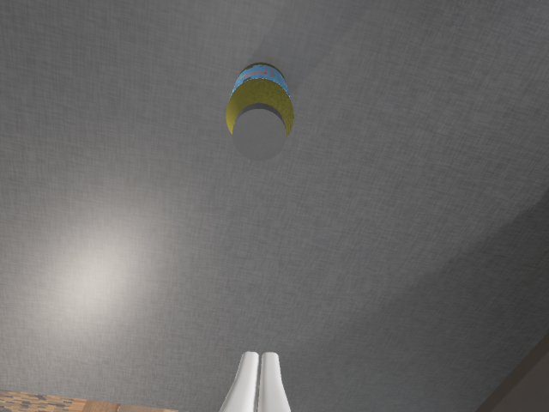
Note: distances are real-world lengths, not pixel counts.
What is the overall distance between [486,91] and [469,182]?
0.09 meters

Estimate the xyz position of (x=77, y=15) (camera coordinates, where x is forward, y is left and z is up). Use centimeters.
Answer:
(26.9, 15.1, 14.7)

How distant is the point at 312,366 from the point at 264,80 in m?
0.41

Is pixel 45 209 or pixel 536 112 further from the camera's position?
pixel 45 209

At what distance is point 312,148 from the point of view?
1.075 ft

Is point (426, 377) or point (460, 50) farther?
point (426, 377)

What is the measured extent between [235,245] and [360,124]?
0.590ft

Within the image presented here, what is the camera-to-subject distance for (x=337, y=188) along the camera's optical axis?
349 mm

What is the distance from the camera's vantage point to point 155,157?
1.077 feet

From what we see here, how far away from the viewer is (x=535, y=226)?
0.38m

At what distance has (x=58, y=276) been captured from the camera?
397mm

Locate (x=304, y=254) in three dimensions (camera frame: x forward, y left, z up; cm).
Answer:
(38.9, -3.3, -5.4)

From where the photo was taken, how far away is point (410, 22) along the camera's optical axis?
0.28 meters

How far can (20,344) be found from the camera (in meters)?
0.45

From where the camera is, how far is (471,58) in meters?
0.29

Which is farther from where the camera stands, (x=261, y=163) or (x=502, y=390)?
(x=502, y=390)

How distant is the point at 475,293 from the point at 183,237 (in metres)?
0.35
